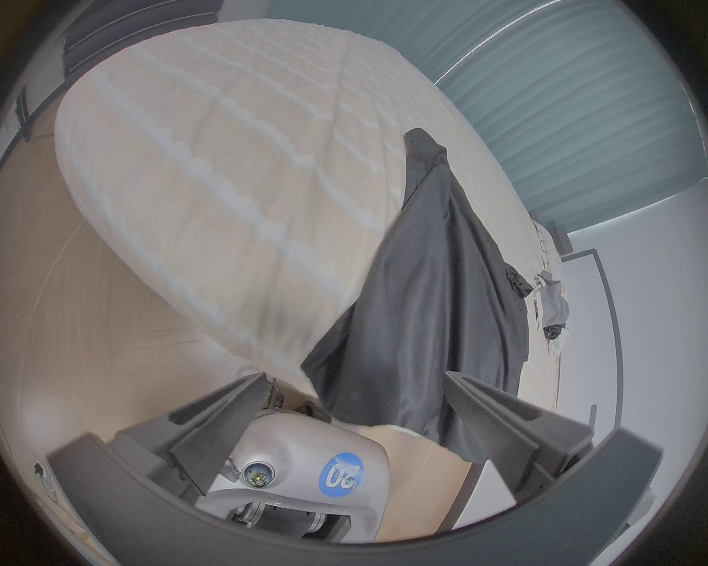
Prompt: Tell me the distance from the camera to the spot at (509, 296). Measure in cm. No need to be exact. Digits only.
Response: 34

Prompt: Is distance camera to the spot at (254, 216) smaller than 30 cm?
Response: Yep.

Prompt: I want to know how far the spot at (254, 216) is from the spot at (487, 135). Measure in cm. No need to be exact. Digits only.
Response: 175

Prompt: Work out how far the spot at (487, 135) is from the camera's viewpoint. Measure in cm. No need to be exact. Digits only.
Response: 102

